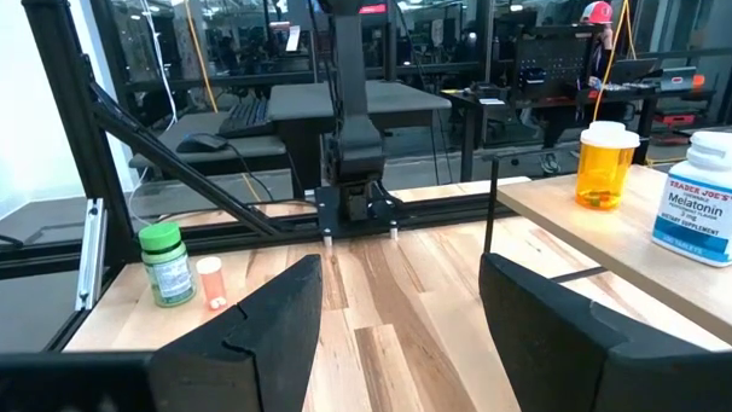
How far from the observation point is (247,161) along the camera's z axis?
36.15 inches

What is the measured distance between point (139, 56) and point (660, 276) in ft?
13.000

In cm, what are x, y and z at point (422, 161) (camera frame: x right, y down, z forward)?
(47.0, -37.3, 325.6)

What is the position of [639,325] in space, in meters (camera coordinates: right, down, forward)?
(0.046, 0.020, 0.065)

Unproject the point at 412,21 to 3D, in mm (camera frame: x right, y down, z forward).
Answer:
(403, -1595, 3341)

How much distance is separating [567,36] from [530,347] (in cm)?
241.1

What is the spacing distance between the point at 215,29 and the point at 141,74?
29.55 inches

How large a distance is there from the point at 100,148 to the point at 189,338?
1.856ft

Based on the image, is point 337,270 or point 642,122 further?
point 642,122

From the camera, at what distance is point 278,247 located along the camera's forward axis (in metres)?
0.606

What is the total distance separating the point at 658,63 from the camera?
7.830 feet

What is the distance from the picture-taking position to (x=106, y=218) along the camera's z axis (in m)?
0.542

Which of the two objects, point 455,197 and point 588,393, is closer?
point 588,393

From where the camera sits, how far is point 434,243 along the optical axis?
0.596 metres

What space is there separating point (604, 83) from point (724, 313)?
2.497 m

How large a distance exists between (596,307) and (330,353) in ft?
1.174

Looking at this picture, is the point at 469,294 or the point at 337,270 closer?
the point at 469,294

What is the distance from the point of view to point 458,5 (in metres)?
3.329

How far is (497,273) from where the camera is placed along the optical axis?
3.65 inches

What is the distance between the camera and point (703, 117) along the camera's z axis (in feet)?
11.308

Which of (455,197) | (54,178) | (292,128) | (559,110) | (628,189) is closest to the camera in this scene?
(628,189)

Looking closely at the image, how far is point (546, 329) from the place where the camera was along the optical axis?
0.239ft

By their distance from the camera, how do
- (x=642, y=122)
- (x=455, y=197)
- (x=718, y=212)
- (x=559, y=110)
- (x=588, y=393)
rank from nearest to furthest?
1. (x=588, y=393)
2. (x=718, y=212)
3. (x=455, y=197)
4. (x=559, y=110)
5. (x=642, y=122)
